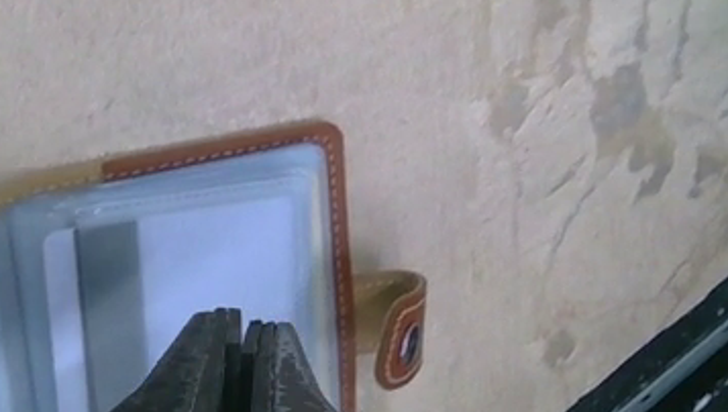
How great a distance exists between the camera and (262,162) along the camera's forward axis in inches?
7.80

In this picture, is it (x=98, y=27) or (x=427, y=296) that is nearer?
(x=98, y=27)

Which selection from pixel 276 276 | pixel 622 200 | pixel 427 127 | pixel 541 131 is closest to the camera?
pixel 276 276

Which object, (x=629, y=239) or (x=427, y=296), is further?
(x=629, y=239)

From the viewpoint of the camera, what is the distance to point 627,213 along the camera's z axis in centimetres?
28.4

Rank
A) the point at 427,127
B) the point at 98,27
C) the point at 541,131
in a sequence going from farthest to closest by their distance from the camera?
1. the point at 541,131
2. the point at 427,127
3. the point at 98,27

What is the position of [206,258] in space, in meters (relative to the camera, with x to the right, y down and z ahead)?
(-0.034, 0.011, 0.187)

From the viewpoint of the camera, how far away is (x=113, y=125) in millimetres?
178

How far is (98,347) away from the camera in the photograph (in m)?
0.17

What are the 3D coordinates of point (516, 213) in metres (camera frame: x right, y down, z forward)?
(0.043, 0.002, 0.255)

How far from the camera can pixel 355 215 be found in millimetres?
220

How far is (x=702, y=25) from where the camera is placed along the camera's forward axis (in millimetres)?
286

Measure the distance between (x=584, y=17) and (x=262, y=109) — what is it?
0.11 metres

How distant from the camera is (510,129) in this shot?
0.25 m

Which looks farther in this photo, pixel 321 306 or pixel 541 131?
pixel 541 131

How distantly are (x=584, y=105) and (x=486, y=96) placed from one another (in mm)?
39

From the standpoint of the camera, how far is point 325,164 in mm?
209

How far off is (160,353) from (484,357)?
11.1 cm

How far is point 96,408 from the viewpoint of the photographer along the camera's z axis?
17.8 cm

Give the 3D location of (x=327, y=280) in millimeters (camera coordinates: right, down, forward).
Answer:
(-9, 18, 212)

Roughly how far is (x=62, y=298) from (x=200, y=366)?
71 mm

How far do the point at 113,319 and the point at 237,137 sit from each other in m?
0.05
